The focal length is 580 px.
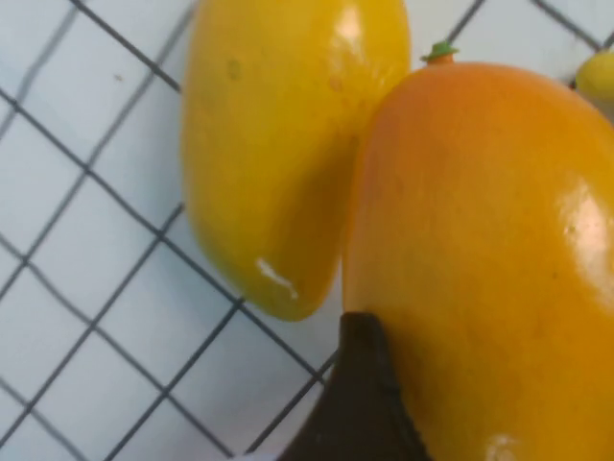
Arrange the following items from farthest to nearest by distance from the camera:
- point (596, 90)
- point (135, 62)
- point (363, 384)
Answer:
point (135, 62)
point (596, 90)
point (363, 384)

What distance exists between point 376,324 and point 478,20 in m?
0.117

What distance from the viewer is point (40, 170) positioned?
21.7 cm

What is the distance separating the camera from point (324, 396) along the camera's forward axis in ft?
0.275

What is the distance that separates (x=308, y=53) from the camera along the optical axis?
0.162 meters

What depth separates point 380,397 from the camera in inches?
3.24

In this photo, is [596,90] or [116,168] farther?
[116,168]

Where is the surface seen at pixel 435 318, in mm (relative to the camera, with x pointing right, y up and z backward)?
(21, -12, -95)

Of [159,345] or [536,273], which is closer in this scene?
[536,273]

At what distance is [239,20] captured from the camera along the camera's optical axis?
0.550 feet

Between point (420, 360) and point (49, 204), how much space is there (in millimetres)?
170

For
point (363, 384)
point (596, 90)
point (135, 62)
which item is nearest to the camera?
point (363, 384)

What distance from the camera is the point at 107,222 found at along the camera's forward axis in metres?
0.213

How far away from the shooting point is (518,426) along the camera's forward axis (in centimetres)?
8.8

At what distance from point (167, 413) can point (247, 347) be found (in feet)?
0.135

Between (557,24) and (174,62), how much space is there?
4.87 inches

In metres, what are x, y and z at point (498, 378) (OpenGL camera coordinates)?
(0.030, -0.021, -0.089)

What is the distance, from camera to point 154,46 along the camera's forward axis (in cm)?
20.4

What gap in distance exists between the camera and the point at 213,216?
17.9 cm

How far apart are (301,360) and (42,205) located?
0.112 m

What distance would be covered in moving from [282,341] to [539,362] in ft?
0.412

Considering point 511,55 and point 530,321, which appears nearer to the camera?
point 530,321

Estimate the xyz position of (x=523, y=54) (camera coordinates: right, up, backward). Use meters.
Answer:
(0.066, 0.057, -0.177)
